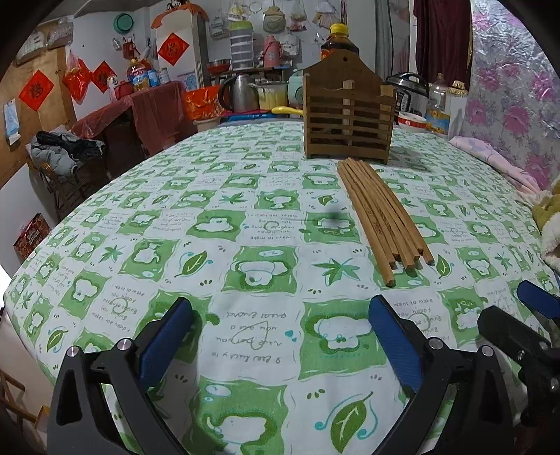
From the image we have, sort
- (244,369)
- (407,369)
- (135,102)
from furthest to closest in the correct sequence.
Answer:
(135,102) > (244,369) > (407,369)

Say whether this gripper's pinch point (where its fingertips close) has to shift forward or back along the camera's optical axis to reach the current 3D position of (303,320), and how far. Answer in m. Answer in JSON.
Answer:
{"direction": "back", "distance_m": 0.024}

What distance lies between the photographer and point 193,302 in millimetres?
114

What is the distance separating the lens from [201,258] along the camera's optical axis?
0.468ft

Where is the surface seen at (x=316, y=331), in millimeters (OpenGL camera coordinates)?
(18, -47, -101)

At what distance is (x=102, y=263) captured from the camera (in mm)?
135

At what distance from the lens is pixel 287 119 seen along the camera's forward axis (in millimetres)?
768

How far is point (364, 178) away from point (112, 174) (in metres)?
2.353

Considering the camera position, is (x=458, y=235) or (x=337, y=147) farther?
(x=337, y=147)

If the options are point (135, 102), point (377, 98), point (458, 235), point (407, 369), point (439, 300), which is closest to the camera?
point (407, 369)

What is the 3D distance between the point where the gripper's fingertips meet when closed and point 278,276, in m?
0.012

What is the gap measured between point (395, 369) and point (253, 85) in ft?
3.834

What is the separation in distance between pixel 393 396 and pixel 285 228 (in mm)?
140

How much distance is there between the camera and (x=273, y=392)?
76 millimetres

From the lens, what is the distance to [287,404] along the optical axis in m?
0.071

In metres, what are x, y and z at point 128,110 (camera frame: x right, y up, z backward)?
(-1.126, 0.949, -1.075)

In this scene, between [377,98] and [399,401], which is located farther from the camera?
[377,98]

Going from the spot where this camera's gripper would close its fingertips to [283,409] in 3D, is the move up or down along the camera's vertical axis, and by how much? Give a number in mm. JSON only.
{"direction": "down", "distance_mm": 37}

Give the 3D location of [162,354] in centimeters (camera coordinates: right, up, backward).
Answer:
(-4.9, -4.8, -7.0)

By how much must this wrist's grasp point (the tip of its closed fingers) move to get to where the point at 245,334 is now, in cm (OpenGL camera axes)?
(-1.7, -1.3, 3.1)

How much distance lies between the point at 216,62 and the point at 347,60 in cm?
203.3

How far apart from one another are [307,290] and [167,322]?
0.078 meters

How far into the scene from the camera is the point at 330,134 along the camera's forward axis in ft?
0.967

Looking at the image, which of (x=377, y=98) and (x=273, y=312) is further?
(x=377, y=98)

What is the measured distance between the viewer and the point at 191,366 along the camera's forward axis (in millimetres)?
83

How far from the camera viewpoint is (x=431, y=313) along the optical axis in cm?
10.1

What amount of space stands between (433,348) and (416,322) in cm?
4.3
